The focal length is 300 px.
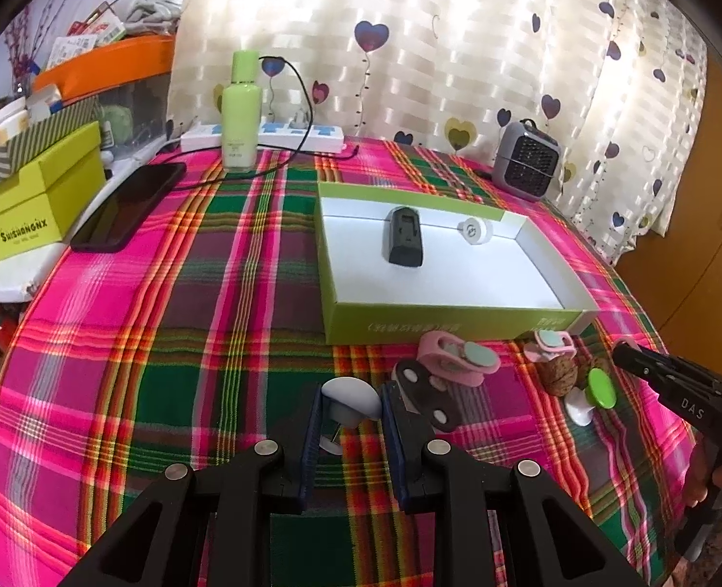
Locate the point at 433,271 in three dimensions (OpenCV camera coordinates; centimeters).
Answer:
(6.0, -1.8, 24.3)

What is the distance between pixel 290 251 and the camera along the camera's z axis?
227 millimetres

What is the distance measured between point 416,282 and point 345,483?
155 millimetres

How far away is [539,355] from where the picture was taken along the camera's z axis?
0.20m

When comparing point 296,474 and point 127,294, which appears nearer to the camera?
point 296,474

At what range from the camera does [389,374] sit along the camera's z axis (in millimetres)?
167

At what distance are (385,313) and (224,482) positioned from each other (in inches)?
4.70

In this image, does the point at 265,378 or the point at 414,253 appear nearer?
the point at 265,378

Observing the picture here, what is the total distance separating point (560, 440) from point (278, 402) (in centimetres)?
18.4

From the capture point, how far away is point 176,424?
119 mm

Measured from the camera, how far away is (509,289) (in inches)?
9.91

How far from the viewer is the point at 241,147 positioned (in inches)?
11.80

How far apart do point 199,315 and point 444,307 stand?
14.9cm

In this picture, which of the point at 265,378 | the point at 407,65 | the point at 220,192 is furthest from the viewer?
the point at 407,65

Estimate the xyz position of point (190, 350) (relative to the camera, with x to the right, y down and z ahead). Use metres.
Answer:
(-0.099, 0.032, 0.150)

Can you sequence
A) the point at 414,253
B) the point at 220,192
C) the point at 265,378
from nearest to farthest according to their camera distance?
the point at 265,378 → the point at 414,253 → the point at 220,192

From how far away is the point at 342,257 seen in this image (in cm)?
23.1

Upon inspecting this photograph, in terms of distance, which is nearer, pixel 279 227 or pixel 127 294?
pixel 127 294

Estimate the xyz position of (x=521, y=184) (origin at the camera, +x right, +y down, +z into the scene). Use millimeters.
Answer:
(282, -195, 448)

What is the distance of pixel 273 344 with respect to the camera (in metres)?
0.17

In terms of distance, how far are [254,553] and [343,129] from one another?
613mm

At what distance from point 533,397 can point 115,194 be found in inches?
17.48

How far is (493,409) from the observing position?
0.16 metres
